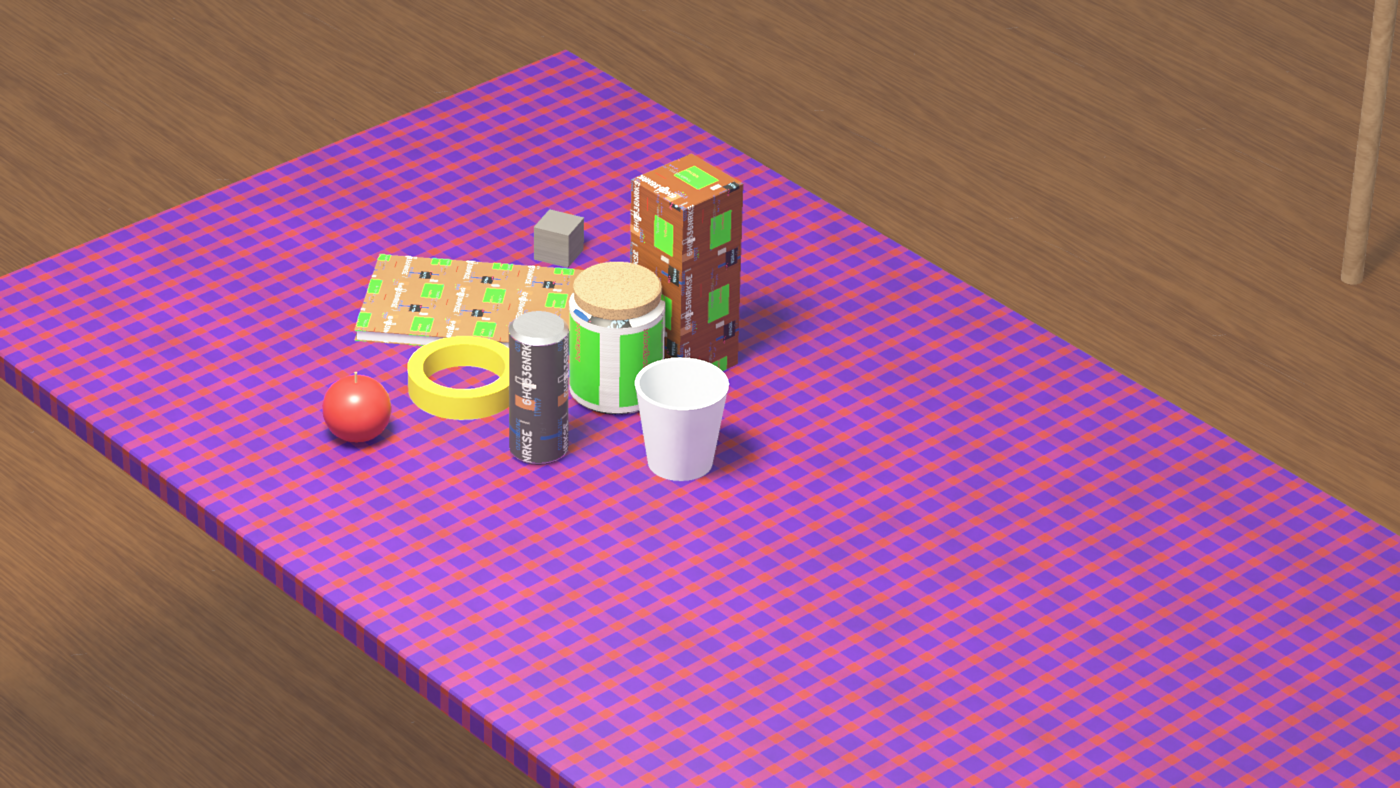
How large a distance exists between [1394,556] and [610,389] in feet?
2.34

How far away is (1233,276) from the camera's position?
17.776 feet

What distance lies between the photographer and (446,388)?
3816 millimetres

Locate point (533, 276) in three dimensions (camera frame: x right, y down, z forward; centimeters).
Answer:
(-15.8, -11.2, 400.1)

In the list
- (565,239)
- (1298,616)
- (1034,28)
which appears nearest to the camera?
(1298,616)

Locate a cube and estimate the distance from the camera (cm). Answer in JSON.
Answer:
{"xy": [558, 238], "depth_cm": 402.5}

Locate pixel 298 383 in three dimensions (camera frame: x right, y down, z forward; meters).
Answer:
(-0.368, -0.010, 3.862)

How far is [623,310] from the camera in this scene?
3.77 metres

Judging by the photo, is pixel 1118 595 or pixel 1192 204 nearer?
pixel 1118 595

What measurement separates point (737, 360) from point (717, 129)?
1.83 m

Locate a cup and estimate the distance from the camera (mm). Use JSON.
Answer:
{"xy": [681, 415], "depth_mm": 3692}

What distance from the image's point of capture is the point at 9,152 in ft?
18.42

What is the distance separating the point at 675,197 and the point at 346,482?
1.275ft

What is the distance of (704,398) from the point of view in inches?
148.07

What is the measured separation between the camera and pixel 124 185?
5549mm

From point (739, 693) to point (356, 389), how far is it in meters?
0.50

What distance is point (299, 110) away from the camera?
5.72 metres

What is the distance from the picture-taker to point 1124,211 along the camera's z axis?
18.201 ft

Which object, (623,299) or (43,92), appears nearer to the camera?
(623,299)
